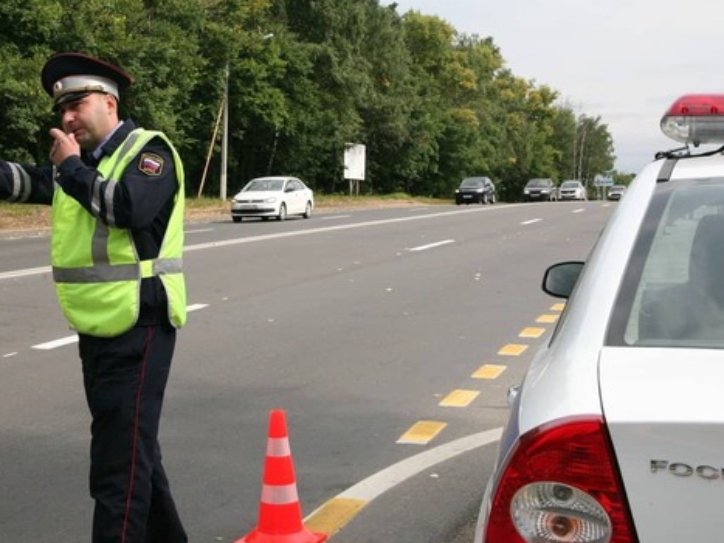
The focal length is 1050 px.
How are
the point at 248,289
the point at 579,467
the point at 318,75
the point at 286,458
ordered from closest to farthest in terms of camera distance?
the point at 579,467
the point at 286,458
the point at 248,289
the point at 318,75

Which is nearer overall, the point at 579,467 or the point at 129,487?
the point at 579,467

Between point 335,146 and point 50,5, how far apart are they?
92.5ft

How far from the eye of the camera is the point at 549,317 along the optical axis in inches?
430

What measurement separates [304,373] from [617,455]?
234 inches

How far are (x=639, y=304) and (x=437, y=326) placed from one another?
7.72 metres

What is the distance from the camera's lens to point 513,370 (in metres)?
8.10

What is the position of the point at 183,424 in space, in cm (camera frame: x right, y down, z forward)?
(-106, 91, 619)

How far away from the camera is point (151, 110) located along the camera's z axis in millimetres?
38612

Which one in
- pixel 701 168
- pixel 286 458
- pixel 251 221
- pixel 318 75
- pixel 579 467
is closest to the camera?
pixel 579 467

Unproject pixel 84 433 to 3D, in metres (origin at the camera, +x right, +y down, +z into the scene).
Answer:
(-1.58, 0.92, 5.91)

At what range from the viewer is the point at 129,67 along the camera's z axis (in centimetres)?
3739

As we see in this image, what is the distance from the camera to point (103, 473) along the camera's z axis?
3.42 meters

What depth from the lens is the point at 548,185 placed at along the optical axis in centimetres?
6843

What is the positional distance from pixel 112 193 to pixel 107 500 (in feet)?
3.31

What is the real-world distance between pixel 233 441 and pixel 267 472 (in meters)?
1.86

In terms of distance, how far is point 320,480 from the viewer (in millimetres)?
5182

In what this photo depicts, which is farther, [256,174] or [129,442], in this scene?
[256,174]

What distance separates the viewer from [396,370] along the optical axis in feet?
26.4

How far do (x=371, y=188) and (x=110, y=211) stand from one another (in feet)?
226

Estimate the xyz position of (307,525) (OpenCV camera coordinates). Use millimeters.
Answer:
(-234, 1091, 4523)

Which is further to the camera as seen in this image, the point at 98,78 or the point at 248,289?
the point at 248,289

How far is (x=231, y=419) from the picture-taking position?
634cm
